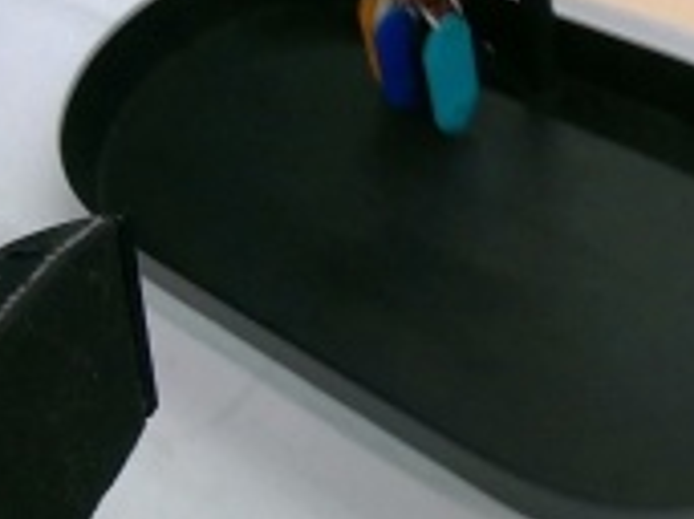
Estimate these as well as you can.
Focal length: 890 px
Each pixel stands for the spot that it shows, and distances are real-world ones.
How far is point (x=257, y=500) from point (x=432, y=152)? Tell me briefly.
Close to 0.138 m.
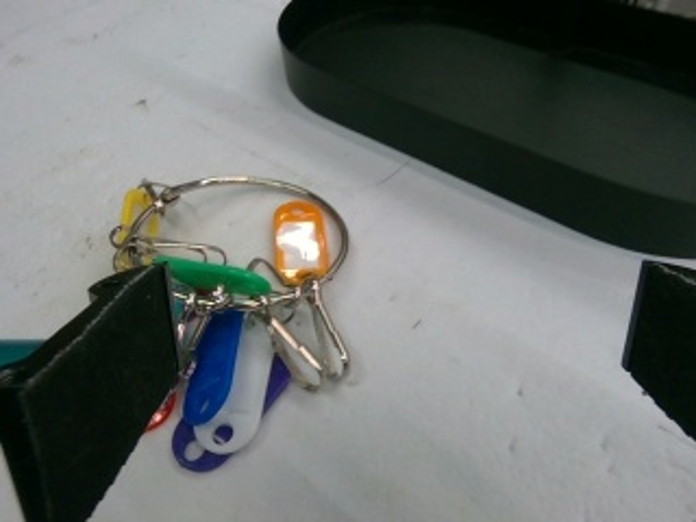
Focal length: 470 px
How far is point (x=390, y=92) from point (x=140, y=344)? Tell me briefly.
Close to 0.240 m.
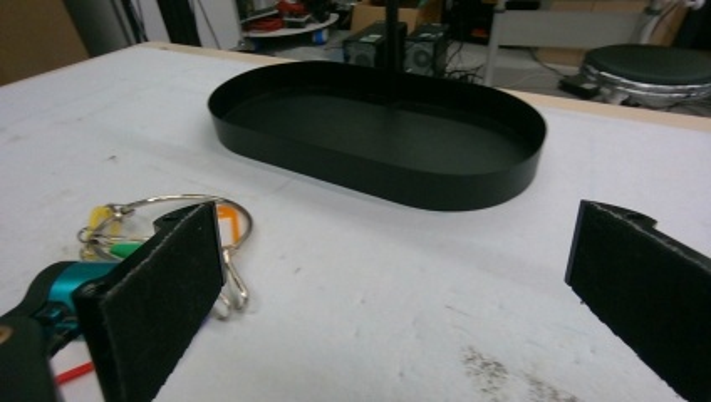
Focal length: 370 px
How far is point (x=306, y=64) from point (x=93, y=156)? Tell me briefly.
Close to 0.223 m.
